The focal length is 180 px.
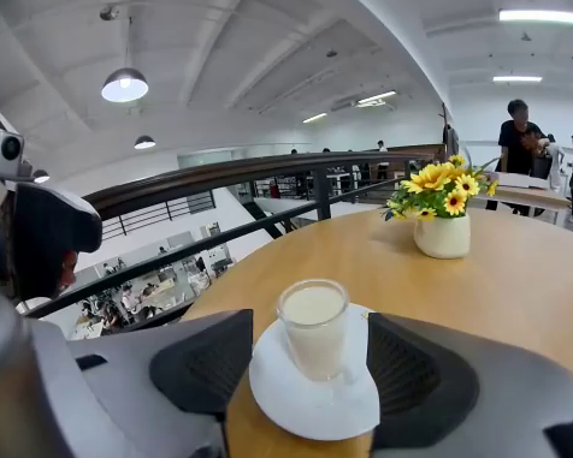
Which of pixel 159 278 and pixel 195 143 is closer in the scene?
pixel 159 278

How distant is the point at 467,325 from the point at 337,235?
0.361m

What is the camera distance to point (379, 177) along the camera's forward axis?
4802 millimetres

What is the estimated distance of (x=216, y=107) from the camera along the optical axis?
551.4 centimetres

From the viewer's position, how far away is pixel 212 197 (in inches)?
260.45

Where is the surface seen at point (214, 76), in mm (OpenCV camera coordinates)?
(-1936, -3881, 3762)

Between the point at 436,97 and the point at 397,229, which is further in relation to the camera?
the point at 436,97

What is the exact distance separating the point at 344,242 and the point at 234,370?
0.386 metres

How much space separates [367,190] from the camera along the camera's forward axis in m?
1.092

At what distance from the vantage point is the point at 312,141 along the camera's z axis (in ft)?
22.084

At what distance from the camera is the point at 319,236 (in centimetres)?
48.9

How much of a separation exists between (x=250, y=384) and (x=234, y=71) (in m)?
5.576

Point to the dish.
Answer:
(312, 404)

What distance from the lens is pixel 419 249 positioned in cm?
31.4

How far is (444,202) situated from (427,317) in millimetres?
176

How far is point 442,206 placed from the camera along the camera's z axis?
0.227 m

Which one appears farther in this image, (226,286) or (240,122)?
(240,122)

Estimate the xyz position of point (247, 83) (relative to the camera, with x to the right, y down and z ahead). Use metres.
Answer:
(-1.161, -3.953, 4.195)

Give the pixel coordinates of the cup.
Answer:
[313, 328]
